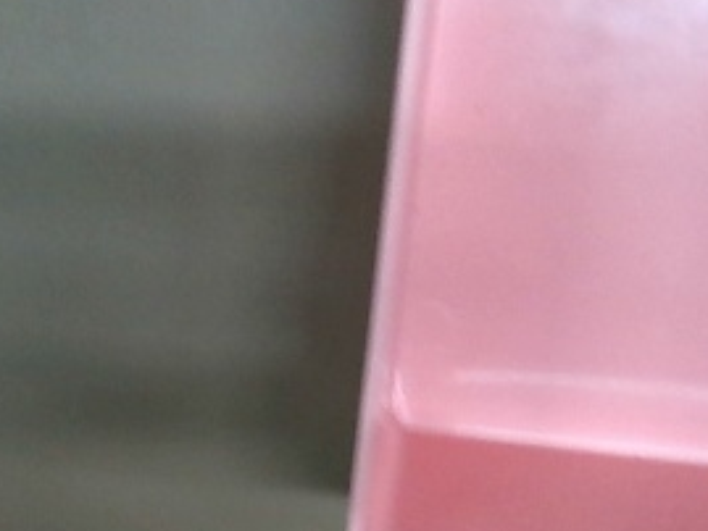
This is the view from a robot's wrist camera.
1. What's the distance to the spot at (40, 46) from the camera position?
36.8 cm
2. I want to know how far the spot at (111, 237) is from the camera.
38.4 cm
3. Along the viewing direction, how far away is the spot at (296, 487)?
40.5 cm
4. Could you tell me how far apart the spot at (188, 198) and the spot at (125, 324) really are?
5.7 cm
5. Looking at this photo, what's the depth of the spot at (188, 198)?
37.9 cm
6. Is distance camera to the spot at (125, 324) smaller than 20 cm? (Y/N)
N
